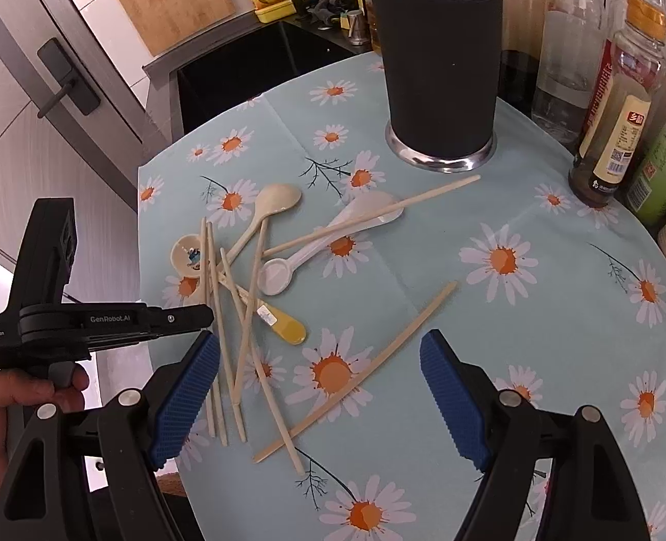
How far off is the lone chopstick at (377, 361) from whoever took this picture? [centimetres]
20.9 cm.
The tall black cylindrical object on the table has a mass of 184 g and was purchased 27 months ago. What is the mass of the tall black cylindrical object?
The tall black cylindrical object has a mass of 184 g.
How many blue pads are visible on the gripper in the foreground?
There are two blue pads visible on the gripper.
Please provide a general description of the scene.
The photograph shows a table covered with a light blue cloth patterned with daisies, on which chopsticks and spoons are scattered. A tall black cylindrical object and several bottles stand towards the back, with a dark sink beyond the table. Parts of a gripper and a person's fingers are visible in the foreground.
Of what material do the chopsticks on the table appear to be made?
The chopsticks appear to be made of wood or bamboo.
